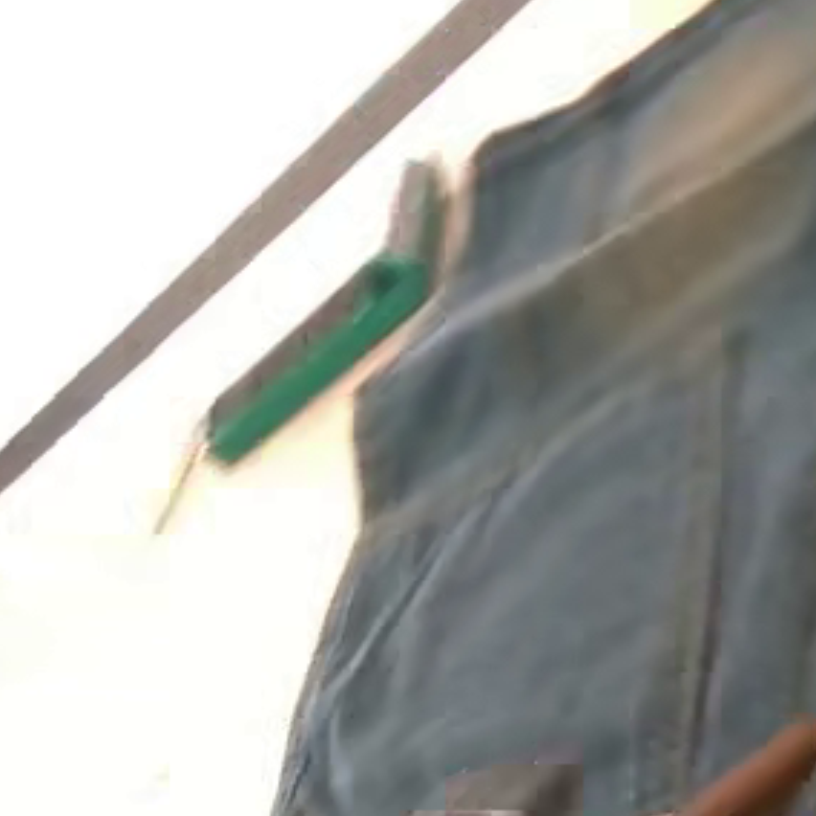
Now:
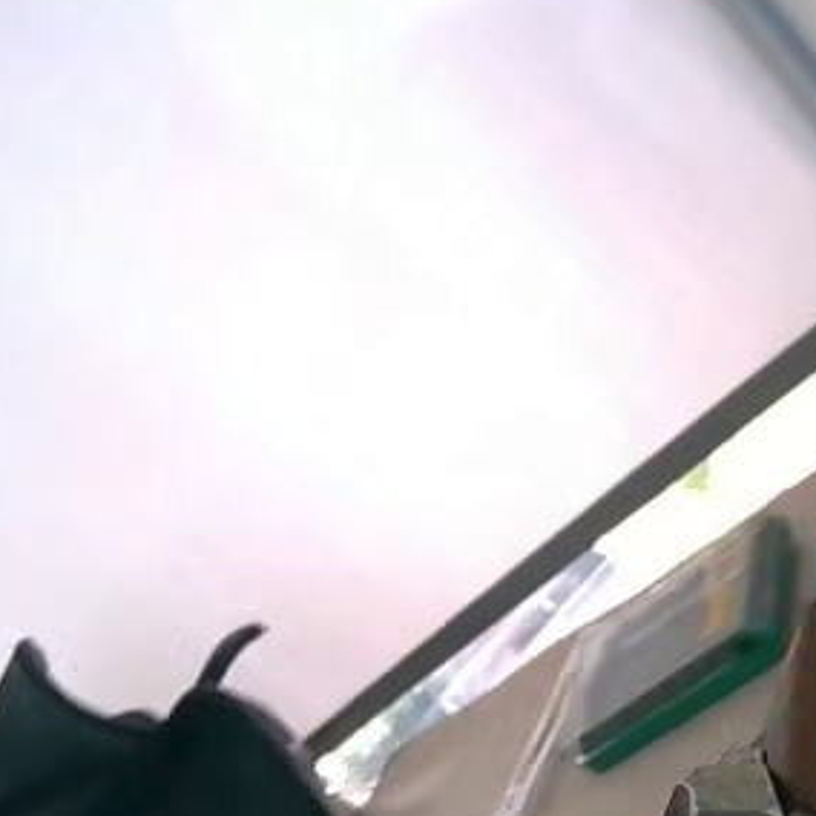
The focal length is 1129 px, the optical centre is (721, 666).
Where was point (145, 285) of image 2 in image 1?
out of view
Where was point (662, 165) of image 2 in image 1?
out of view
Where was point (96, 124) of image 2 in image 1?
out of view
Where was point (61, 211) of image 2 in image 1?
out of view
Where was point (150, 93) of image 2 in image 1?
out of view
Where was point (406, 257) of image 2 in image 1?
out of view
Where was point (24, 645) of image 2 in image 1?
out of view
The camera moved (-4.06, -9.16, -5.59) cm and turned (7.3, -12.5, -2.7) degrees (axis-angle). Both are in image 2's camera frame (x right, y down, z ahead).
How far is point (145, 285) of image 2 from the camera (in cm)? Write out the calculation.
Match in image 1: out of view, so can't triangulate
Depth ≈ 90.2 cm
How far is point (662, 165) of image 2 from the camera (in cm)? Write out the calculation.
Match in image 1: out of view, so can't triangulate
Depth ≈ 79.7 cm
